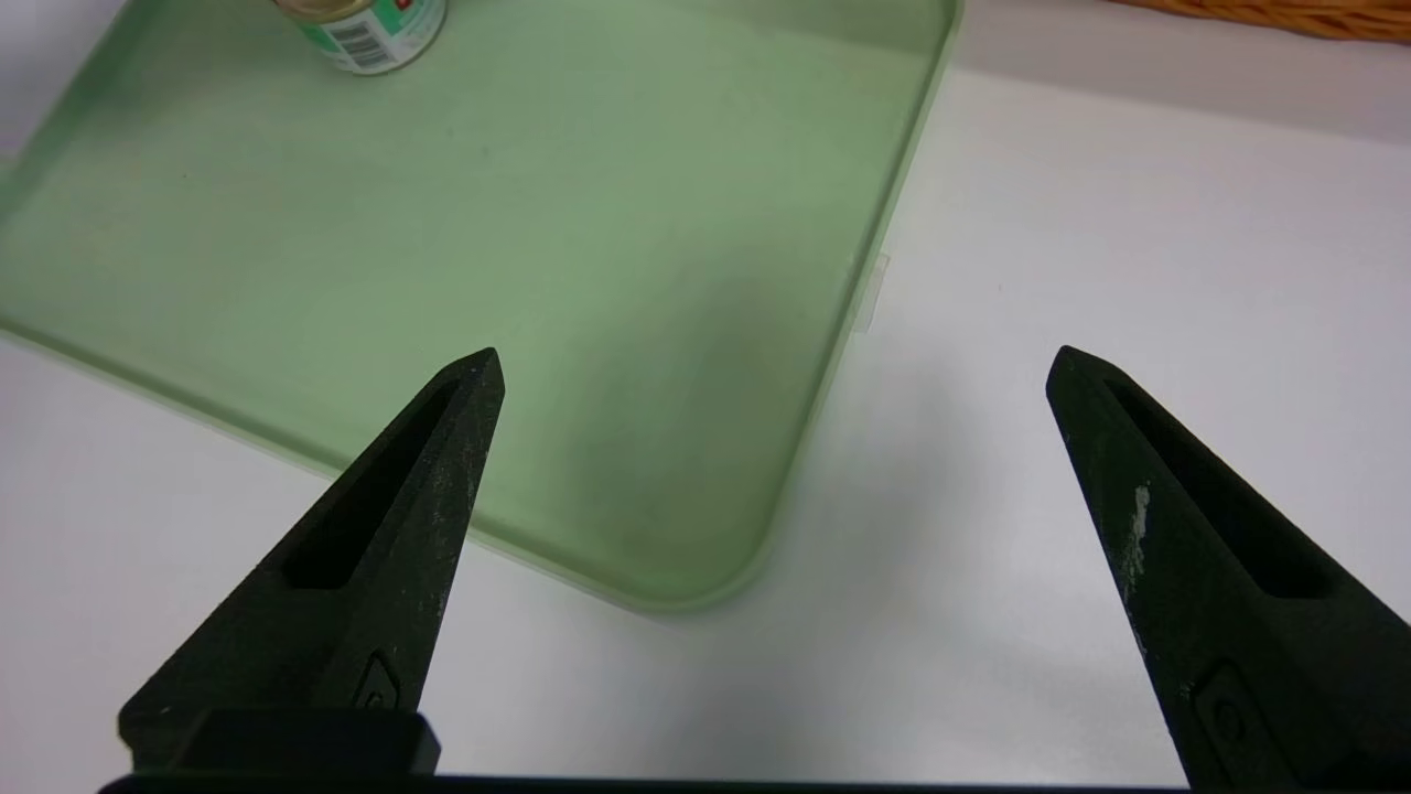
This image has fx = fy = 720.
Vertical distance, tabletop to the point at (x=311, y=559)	159mm.
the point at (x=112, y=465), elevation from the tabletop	0mm.
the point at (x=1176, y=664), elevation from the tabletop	136mm.
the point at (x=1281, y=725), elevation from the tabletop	153mm.
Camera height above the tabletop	230mm.
